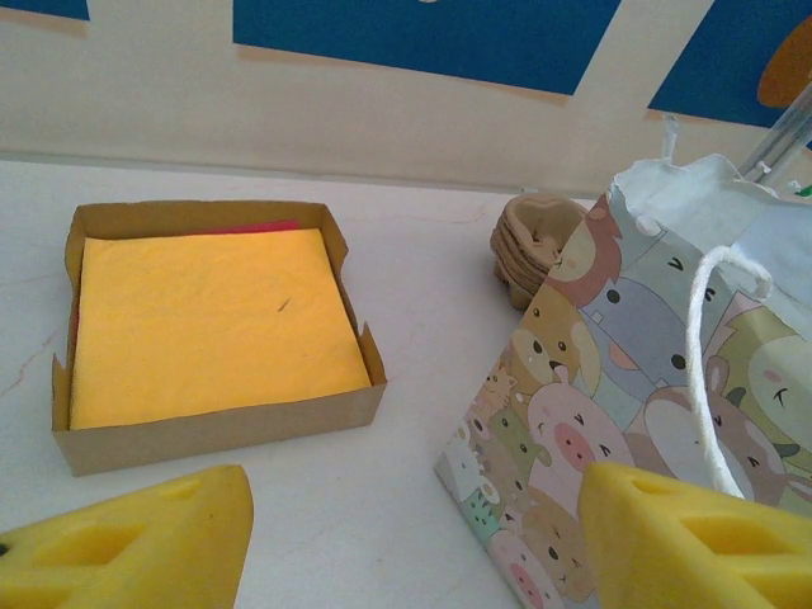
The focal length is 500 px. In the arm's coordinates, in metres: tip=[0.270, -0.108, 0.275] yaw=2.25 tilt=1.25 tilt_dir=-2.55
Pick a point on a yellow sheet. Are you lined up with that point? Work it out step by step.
Yellow sheet: pixel (212, 322)
Spot straight below the gripper: below the picture
Gap right in the picture ≈ -0.101 m
Gap up in the picture ≈ 0.228 m
Picture right, in the arm's axes = (cos(yaw), sin(yaw)) = (cos(2.25), sin(2.25)) = (-0.628, 0.778)
Picture up, in the arm's axes = (-sin(yaw), cos(yaw)) = (-0.778, -0.628)
Move = gap right · picture right + gap up · picture up = -0.101 · (-0.628, 0.778) + 0.228 · (-0.778, -0.628) = (-0.114, -0.222) m
Goal = tip + move = (0.270, -0.108) + (-0.114, -0.222) = (0.156, -0.330) m
Distance to move = √((-0.114)² + (-0.222)²) = 0.250 m
Lined up (within 0.02 m)? 0.250 ≥ 0.02, so no
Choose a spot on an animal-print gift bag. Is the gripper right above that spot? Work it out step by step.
Animal-print gift bag: pixel (585, 387)
Spot straight below the gripper: below the picture
Gap right in the picture ≈ 0.101 m
Gap up in the picture ≈ 0.092 m
Picture right, in the arm's axes = (cos(yaw), sin(yaw)) = (cos(2.25), sin(2.25)) = (-0.628, 0.778)
Picture up, in the arm's axes = (-sin(yaw), cos(yaw)) = (-0.778, -0.628)
Move = gap right · picture right + gap up · picture up = 0.101 · (-0.628, 0.778) + 0.092 · (-0.778, -0.628) = (-0.135, 0.021) m
Goal = tip + move = (0.270, -0.108) + (-0.135, 0.021) = (0.135, -0.087) m
Distance to move = √((-0.135)² + 0.021²) = 0.137 m
Lined up (within 0.02 m)? 0.137 ≥ 0.02, so no
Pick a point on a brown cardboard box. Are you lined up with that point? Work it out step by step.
Brown cardboard box: pixel (103, 449)
Spot straight below the gripper: below the picture
Gap right in the picture ≈ -0.133 m
Gap up in the picture ≈ 0.109 m
Picture right, in the arm's axes = (cos(yaw), sin(yaw)) = (cos(2.25), sin(2.25)) = (-0.628, 0.778)
Picture up, in the arm's axes = (-sin(yaw), cos(yaw)) = (-0.778, -0.628)
Move = gap right · picture right + gap up · picture up = -0.133 · (-0.628, 0.778) + 0.109 · (-0.778, -0.628) = (-0.001, -0.172) m
Goal = tip + move = (0.270, -0.108) + (-0.001, -0.172) = (0.269, -0.280) m
Distance to move = √((-0.001)² + (-0.172)²) = 0.172 m
Lined up (within 0.02 m)? 0.172 ≥ 0.02, so no
